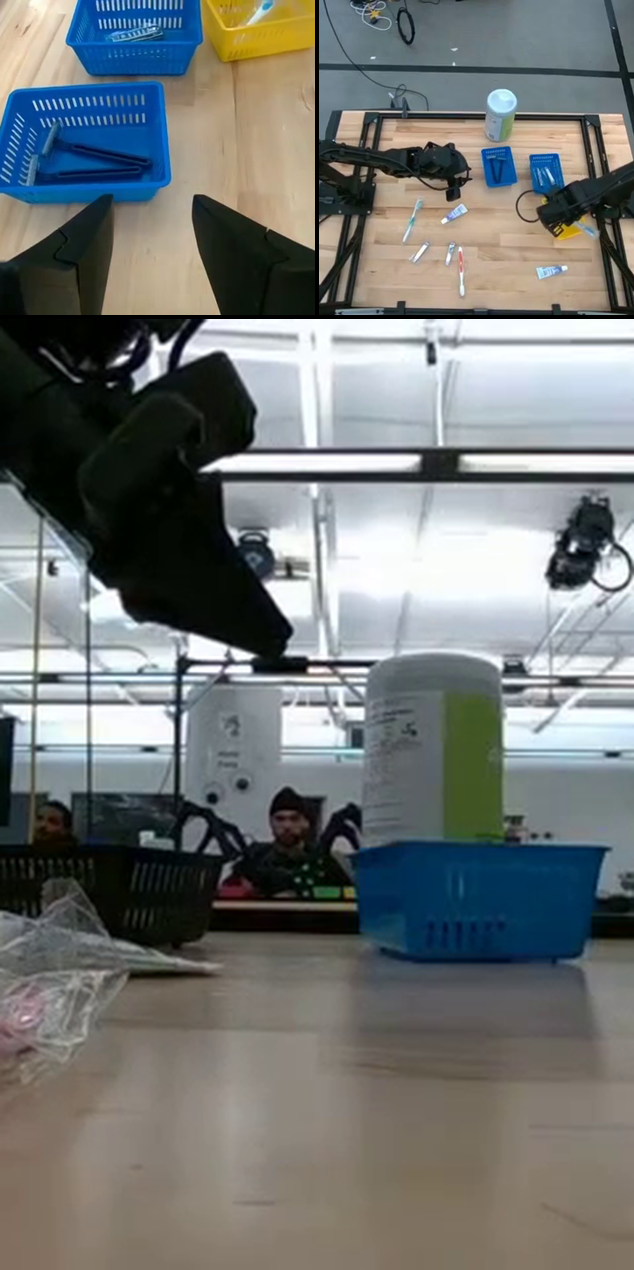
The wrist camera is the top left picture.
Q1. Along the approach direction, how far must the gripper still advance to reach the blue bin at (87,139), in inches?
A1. Approx. 8.1 in.

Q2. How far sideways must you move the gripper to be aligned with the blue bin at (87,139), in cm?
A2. Best guess: 5.6 cm left.

